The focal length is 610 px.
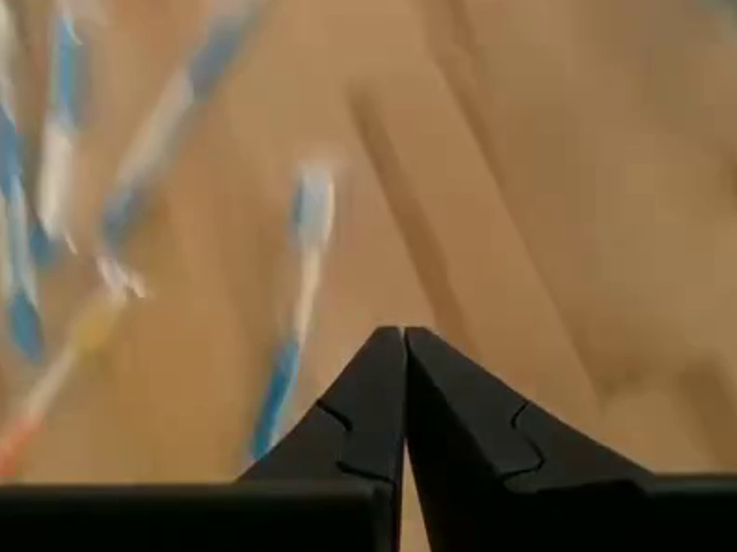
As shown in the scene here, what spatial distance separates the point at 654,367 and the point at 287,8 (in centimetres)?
21.6

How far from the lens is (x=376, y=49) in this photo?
0.858ft

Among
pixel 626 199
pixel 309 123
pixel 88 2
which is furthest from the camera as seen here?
pixel 88 2

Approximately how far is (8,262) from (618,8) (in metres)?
0.285

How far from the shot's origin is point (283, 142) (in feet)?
0.845

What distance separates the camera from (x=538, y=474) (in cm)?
5.9

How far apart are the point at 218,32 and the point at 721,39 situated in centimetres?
21.5

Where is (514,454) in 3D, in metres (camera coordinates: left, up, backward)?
(-0.015, -0.019, -0.064)

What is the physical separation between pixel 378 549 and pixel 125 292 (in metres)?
0.240

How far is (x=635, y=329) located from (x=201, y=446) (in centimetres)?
16.9

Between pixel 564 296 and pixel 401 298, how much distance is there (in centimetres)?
6.2

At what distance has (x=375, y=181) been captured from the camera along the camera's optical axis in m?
0.248

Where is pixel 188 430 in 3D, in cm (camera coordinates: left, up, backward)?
(7.0, -6.0, -23.7)

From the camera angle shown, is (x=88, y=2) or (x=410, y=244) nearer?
(x=410, y=244)

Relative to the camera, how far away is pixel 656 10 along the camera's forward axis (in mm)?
247

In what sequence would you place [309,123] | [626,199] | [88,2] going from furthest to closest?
[88,2] > [309,123] > [626,199]

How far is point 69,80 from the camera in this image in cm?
28.0

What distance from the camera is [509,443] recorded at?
0.066m

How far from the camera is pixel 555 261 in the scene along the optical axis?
232 mm

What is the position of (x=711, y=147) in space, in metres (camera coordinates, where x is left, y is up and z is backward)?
(-0.132, 0.050, -0.233)

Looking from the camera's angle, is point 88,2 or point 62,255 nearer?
point 62,255

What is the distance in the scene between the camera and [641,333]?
0.732 feet
